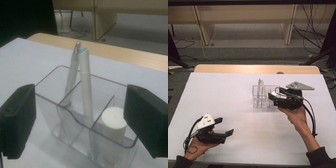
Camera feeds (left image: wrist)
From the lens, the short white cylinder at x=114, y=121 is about 15.6 cm away.
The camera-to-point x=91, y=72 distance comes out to 36.4 cm.
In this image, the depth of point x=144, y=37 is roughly 181.7 cm.
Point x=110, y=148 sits 15.9 cm from the camera.
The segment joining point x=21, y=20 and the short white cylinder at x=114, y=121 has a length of 116.8 cm.
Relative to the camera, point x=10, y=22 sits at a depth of 102.3 cm.
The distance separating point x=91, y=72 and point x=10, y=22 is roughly 94.3 cm.
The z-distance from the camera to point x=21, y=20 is 108.3 cm.
